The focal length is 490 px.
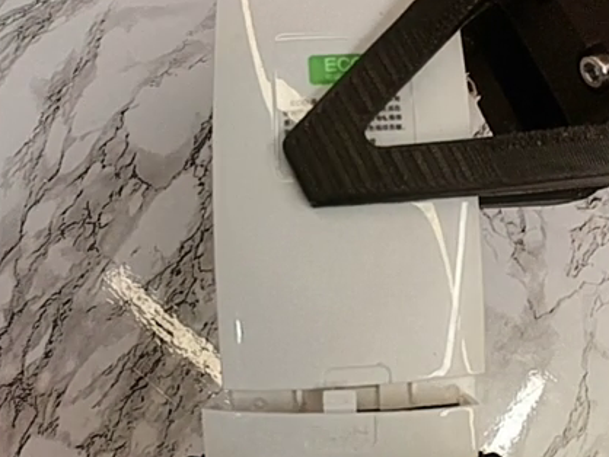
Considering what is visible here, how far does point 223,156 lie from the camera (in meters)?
0.10

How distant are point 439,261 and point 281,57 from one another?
53 mm

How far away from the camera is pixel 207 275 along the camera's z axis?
8.56 inches

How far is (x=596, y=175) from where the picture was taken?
0.08 m

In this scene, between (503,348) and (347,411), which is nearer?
(347,411)

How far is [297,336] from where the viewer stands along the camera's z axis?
94 millimetres

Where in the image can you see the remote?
[343,290]

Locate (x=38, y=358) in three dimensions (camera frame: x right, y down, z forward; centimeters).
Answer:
(-12.2, 5.9, 19.8)

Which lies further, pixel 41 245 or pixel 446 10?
pixel 41 245

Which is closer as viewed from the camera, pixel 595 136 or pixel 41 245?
pixel 595 136

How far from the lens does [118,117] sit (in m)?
0.25

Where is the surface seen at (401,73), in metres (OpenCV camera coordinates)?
(0.018, -0.030, 0.090)

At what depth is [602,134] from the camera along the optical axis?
0.08 m

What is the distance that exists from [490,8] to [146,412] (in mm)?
194

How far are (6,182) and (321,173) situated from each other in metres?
0.21

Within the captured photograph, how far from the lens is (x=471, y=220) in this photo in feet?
0.31

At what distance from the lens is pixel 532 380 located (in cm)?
20.6

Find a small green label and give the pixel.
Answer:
[340,69]
